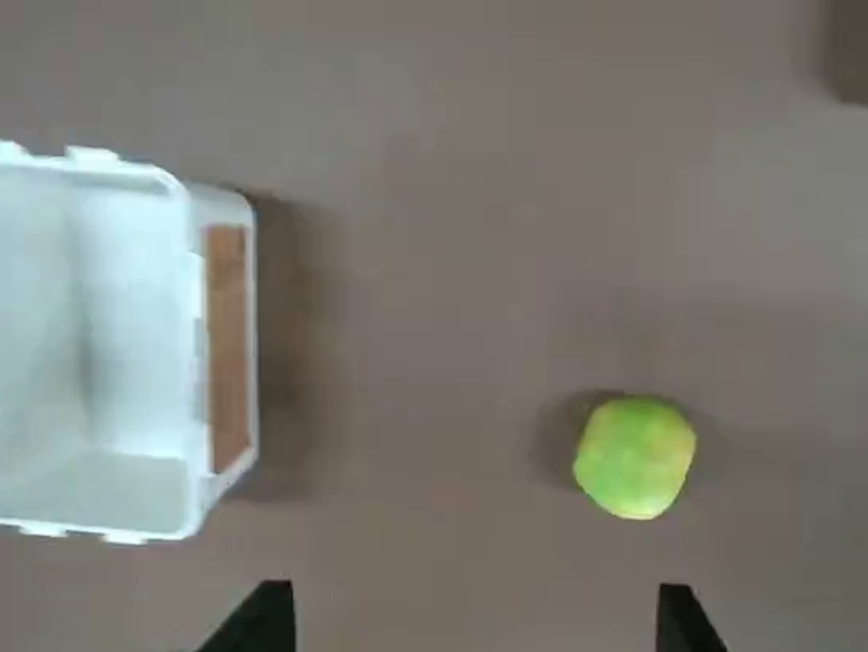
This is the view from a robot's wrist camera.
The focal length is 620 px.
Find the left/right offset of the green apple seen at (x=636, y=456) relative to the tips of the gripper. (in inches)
right by 3.3 inches
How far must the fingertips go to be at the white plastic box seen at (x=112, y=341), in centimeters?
42.0 centimeters
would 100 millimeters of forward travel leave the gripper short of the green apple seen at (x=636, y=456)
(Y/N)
Y
